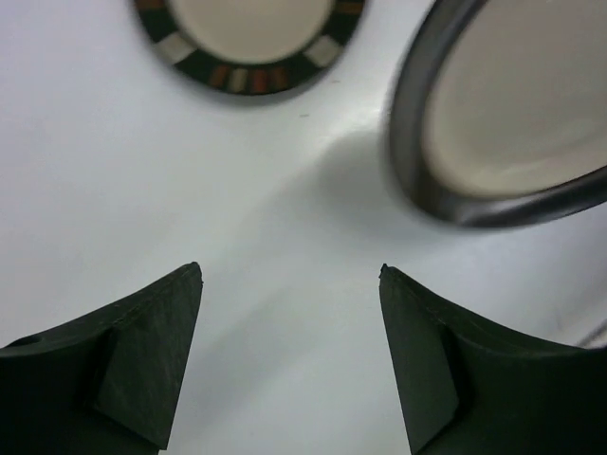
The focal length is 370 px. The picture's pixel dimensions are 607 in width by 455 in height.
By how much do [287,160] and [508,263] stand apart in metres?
0.250

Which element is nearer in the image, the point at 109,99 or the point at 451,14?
the point at 451,14

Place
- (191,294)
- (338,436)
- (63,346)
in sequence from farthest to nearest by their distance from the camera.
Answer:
1. (338,436)
2. (191,294)
3. (63,346)

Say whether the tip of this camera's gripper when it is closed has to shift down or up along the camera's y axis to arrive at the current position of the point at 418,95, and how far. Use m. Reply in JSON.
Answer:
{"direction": "up", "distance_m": 0.081}

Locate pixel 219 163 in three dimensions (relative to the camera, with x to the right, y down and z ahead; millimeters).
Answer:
(-86, -63, 365)

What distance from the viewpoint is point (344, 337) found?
1.253 ft

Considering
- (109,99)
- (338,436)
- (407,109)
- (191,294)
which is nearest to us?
(191,294)

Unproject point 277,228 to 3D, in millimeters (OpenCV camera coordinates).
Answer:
(-30, 1, 372)

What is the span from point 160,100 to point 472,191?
296 mm

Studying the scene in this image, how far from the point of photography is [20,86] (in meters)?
0.355

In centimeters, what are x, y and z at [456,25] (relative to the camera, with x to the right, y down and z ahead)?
(6.3, -8.6, 15.6)

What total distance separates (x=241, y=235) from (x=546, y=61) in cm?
27.8

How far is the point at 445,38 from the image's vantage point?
0.522 ft

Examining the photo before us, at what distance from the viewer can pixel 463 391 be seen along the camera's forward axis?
0.073 m

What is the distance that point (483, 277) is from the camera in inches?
15.04

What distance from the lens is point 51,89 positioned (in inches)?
14.01

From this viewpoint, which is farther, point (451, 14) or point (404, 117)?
point (404, 117)

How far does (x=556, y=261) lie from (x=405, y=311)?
0.355m

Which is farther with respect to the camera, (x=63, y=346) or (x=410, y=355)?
(x=410, y=355)

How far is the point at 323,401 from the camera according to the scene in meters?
0.386

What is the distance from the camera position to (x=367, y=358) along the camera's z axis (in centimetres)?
38.4

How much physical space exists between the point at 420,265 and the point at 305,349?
0.145m

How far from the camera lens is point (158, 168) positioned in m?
0.364

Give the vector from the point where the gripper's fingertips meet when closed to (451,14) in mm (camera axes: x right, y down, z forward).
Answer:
(67, -107, 4)

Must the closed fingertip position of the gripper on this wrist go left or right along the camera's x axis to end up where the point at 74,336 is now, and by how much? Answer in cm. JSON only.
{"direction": "left", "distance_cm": 4.2}

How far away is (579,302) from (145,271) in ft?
1.476

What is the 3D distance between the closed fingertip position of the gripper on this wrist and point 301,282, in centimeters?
23.0
